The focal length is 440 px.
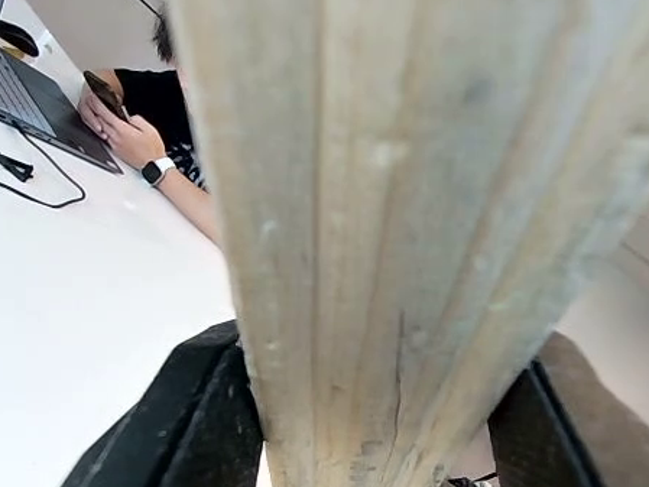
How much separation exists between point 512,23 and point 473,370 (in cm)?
4.5

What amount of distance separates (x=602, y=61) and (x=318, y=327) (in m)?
0.04

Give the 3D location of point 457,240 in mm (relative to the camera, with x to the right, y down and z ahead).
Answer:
(15, 0, 50)

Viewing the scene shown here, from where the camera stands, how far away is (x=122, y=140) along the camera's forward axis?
84.7 centimetres

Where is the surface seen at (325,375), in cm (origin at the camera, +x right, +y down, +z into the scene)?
(0.0, 2.0, 6.5)

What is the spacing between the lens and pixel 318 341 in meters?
0.06

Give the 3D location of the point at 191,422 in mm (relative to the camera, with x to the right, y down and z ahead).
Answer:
(-18, 25, 60)

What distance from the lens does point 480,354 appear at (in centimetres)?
6.0

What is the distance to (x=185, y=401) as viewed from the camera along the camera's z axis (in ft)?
0.21

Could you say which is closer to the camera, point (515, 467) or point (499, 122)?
point (499, 122)

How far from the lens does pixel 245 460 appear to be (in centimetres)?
7.5

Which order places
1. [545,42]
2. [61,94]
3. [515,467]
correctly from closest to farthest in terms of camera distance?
[545,42]
[515,467]
[61,94]

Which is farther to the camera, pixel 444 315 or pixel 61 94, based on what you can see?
pixel 61 94

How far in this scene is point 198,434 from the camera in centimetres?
6.0

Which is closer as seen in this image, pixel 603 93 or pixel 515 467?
pixel 603 93

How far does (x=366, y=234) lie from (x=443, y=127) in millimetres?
15

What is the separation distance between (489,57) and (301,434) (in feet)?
0.22

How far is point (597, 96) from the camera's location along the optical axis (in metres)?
0.04

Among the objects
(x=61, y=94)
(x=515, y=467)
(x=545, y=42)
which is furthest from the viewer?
(x=61, y=94)

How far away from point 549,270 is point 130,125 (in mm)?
904

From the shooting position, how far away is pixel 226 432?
0.07m

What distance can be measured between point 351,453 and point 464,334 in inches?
1.59

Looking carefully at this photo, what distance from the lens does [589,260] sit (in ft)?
0.17
